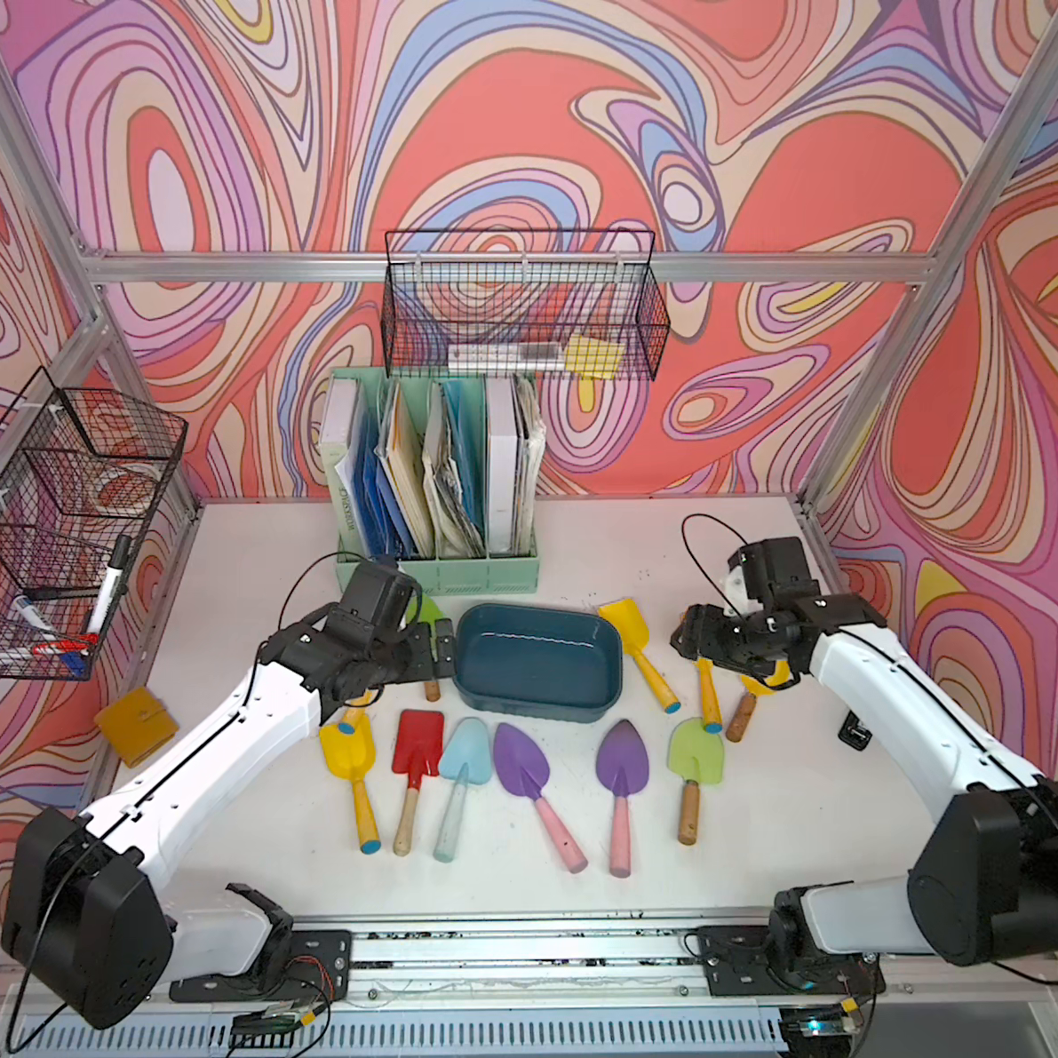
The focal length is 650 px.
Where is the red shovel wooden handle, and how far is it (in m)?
(417, 735), 0.928 m
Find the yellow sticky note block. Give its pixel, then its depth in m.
(139, 724), 0.940 m
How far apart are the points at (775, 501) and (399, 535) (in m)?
0.730
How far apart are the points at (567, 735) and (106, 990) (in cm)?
64.3
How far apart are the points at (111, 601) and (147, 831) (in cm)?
33.8
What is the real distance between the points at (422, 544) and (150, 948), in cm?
73.5
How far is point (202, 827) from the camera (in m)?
0.466
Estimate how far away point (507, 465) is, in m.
0.990
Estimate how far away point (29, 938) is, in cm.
42.8
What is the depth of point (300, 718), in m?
0.527
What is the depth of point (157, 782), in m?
0.450
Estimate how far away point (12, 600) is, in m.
0.742
